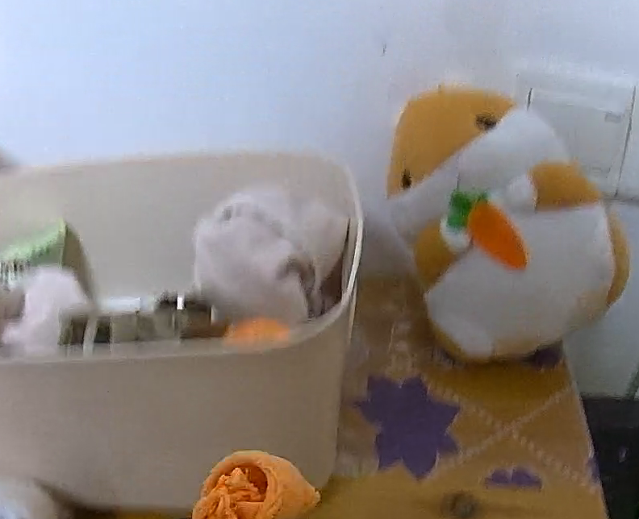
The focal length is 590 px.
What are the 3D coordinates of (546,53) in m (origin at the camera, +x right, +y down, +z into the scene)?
(0.152, -0.143, 0.367)

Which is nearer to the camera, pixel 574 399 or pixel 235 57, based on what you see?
pixel 574 399

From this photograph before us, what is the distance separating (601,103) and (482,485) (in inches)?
10.40

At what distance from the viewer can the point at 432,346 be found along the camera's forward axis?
0.389 m

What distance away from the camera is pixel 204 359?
209 mm

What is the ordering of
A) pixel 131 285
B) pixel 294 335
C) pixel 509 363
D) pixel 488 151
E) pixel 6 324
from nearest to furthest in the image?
pixel 294 335
pixel 6 324
pixel 488 151
pixel 509 363
pixel 131 285

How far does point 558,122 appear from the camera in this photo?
0.383m

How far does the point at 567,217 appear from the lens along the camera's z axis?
323 mm

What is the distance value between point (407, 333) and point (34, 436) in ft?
0.822

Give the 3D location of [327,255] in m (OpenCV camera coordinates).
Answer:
(0.004, -0.002, 0.312)

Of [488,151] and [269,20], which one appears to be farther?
[269,20]

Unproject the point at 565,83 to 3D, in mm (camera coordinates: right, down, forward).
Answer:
(166, -124, 372)

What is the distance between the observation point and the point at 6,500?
21.7cm

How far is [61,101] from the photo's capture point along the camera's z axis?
413 mm

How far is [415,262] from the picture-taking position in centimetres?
36.5

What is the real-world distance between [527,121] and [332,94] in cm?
13.0

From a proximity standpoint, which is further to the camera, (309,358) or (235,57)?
(235,57)

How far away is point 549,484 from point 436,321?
4.67 inches

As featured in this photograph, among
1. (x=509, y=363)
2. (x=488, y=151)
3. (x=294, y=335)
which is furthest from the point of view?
(x=509, y=363)

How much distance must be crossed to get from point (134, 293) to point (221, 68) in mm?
173

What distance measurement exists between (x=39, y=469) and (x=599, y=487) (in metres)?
0.290

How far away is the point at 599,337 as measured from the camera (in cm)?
44.2

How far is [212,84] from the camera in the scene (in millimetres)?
403
